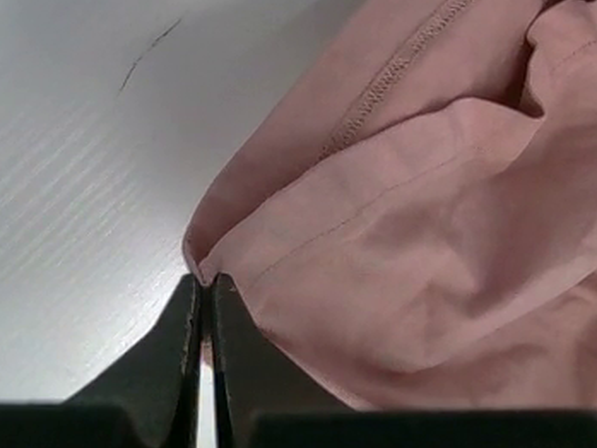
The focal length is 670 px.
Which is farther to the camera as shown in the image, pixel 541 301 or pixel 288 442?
pixel 541 301

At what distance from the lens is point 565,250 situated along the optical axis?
24.0 centimetres

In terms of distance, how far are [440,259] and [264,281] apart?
0.063m

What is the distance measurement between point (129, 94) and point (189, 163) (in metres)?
0.031

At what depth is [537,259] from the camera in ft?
0.791

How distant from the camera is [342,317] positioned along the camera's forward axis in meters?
0.235

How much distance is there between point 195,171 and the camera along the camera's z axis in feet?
0.743

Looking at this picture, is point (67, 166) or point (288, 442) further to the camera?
point (67, 166)

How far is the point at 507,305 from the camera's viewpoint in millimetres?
241

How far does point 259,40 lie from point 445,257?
9.8cm

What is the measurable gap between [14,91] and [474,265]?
165mm

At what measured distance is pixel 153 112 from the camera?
0.216 metres

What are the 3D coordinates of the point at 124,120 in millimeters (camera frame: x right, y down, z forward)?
(-57, -34, 213)

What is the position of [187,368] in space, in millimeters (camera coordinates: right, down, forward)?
(-16, 21, 95)

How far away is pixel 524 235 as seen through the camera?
0.245 metres

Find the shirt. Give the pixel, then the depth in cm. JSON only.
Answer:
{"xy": [483, 202], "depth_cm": 24.6}

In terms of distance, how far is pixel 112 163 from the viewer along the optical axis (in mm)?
216

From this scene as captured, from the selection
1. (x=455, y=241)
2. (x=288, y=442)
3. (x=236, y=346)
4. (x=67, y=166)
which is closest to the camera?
(x=288, y=442)
